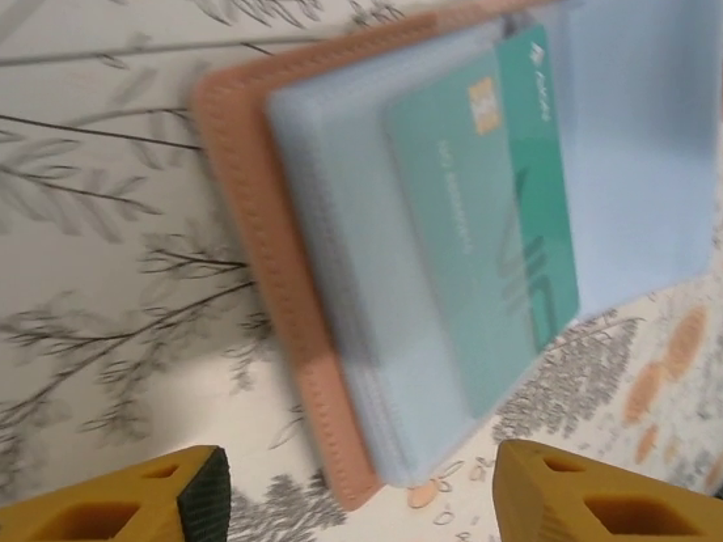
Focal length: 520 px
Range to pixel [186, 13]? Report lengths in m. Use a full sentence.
Relative to the camera, pixel [186, 13] sits at a depth of 0.084 m.

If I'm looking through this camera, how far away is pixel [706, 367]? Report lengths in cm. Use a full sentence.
Pixel [706, 367] is at a depth of 28.7 cm.

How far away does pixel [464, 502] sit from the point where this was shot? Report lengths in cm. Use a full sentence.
Pixel [464, 502] appears at a camera distance of 17.0 cm.

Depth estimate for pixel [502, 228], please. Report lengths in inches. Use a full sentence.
From the viewpoint of this photo, pixel [502, 228] is 5.0 in away.

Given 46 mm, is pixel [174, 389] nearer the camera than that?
no

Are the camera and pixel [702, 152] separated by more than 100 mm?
yes

